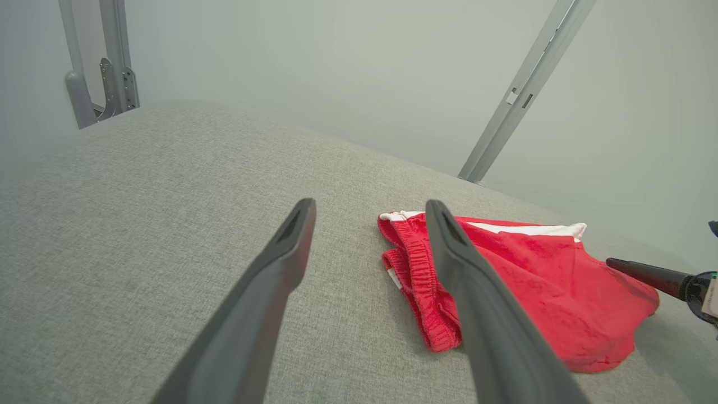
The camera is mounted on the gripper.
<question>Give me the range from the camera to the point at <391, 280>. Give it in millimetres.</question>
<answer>~240 mm</answer>
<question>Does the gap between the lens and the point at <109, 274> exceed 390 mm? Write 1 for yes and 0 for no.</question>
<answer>0</answer>
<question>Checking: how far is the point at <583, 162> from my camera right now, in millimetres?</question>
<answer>~710 mm</answer>
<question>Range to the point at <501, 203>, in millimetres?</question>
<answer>~428 mm</answer>
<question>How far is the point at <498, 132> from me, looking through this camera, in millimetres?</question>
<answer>~703 mm</answer>
